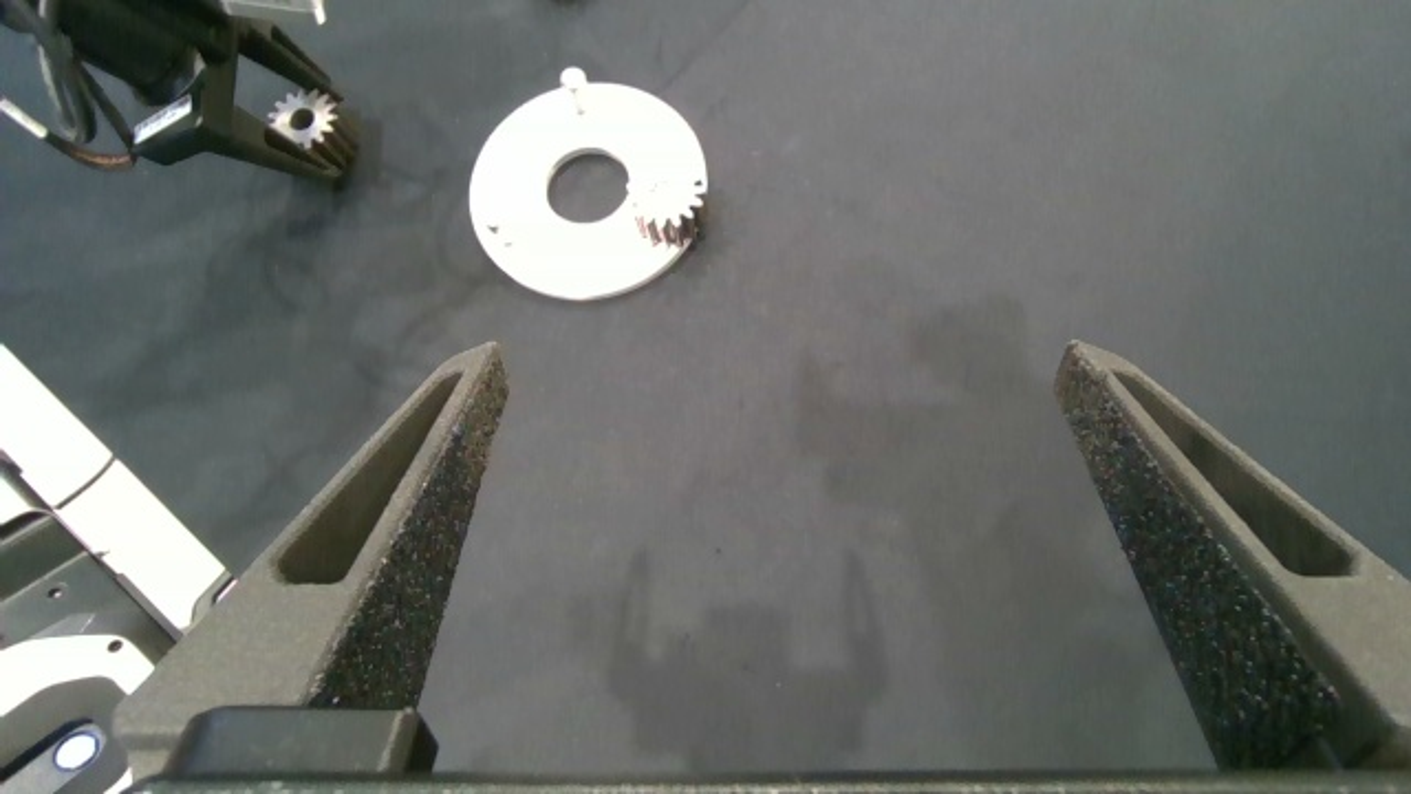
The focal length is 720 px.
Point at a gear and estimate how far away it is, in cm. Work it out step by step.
Position in the image: (669, 201)
Edge pixels: (633, 213), (702, 213)
Apparent size = 702 - 633 = 69 px
Physical size ≈ 3.8 cm
Depth = focal length · physical size / apparent size = 720 · 3.8 / 69 = 39.7 cm
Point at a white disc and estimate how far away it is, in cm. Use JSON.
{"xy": [576, 261], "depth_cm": 40.3}
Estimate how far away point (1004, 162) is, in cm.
41.0
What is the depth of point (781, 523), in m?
0.366
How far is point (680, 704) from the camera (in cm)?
34.7
